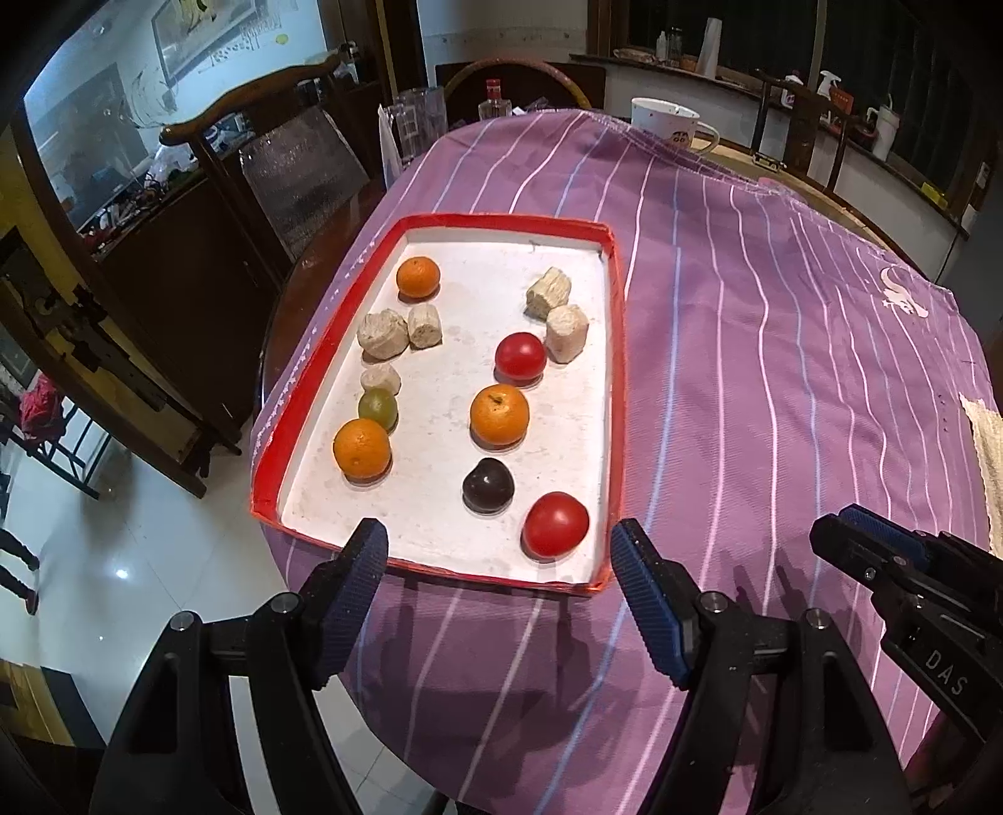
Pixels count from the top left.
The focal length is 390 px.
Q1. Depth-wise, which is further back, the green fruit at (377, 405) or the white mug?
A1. white mug

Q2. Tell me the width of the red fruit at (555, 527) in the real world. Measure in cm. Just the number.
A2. 3.4

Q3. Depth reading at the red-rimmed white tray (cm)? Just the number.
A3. 32.8

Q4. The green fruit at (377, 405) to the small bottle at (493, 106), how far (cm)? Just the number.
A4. 63.8

